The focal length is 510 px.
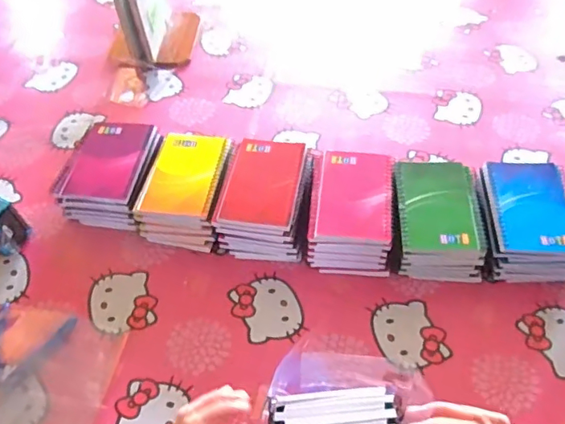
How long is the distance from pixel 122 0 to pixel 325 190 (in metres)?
0.436

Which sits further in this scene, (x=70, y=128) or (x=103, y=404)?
(x=70, y=128)

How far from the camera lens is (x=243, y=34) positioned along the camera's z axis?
891mm

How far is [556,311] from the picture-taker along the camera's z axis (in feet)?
1.793

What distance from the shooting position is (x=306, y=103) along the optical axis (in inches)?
30.97

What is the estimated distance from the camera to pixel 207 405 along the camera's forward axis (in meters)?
0.349

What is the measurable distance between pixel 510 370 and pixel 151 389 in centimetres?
36.8

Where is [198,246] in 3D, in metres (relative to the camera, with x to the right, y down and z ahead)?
(-0.100, 0.042, 0.616)

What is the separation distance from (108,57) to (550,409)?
0.806 metres

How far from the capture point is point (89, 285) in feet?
1.923

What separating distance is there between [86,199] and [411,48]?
585 mm

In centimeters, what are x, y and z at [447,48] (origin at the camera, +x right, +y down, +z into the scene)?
(27.8, -27.3, 87.8)

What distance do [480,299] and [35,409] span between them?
1.573 feet

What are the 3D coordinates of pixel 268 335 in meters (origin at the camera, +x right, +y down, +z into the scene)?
(-0.015, 0.134, 0.542)

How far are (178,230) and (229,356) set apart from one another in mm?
165

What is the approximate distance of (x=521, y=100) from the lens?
777 millimetres

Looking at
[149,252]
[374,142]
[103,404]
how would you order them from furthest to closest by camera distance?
[374,142] > [149,252] > [103,404]

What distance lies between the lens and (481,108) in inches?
30.37

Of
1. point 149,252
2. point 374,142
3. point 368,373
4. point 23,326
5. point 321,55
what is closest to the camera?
point 368,373

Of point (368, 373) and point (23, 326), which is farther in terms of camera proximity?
point (23, 326)

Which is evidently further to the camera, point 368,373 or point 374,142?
point 374,142

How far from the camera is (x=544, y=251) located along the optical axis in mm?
536

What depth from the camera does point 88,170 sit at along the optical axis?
2.087 ft
